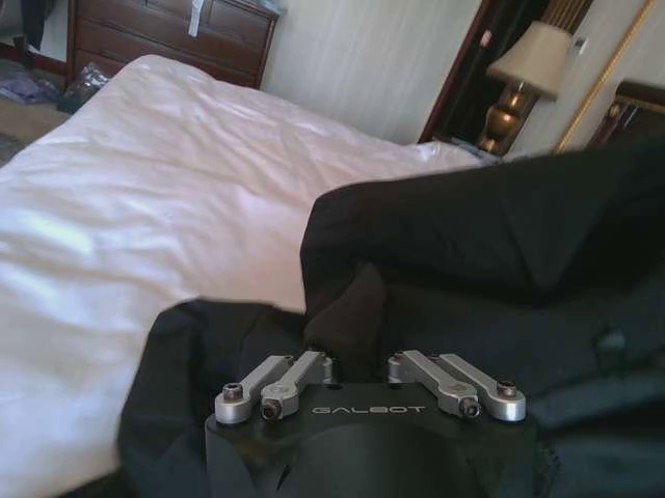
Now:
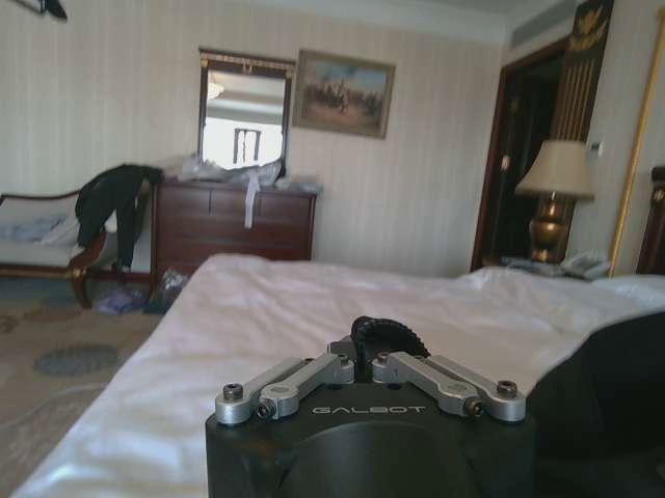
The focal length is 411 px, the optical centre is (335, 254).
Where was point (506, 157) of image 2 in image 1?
[488, 32]
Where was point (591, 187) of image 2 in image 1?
[559, 86]
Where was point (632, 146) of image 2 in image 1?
[613, 52]
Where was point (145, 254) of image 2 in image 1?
[60, 39]
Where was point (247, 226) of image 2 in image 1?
[192, 33]
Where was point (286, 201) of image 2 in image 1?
[241, 15]
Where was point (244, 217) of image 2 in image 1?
[189, 21]
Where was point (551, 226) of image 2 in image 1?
[507, 117]
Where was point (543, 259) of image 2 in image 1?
[489, 149]
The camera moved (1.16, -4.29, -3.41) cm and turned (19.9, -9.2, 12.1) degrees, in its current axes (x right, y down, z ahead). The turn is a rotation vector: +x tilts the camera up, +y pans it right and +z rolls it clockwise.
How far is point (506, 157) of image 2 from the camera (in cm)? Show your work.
Same point in image 1: (488, 32)
Lens distortion: small
Corrected for the turn = (488, 32) rotated by (-19.9, 9.2, -12.1) degrees = (509, 153)
Disparity in y = 153 - 157 = -4 px, too small to triangulate
Depth by eye ≈ 357.5 cm
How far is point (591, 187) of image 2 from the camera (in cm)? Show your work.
Same point in image 1: (559, 86)
Lens distortion: small
Corrected for the turn = (559, 86) rotated by (-19.9, 9.2, -12.1) degrees = (598, 180)
Disparity in x = 598 - 591 = 7 px, too small to triangulate
Depth by eye ≈ 231.7 cm
